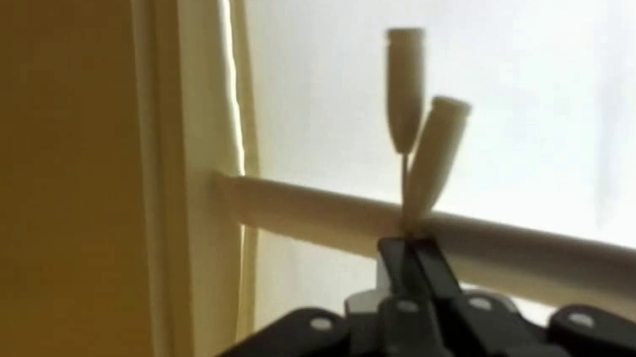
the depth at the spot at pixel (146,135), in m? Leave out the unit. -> 0.220
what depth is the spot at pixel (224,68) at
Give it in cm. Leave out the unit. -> 21.9
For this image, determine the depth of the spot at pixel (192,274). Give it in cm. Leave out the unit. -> 22.5
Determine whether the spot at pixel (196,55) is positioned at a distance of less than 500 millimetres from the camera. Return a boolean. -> true
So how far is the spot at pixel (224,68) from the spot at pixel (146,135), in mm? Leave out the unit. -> 37
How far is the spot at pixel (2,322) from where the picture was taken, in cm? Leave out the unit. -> 32.8
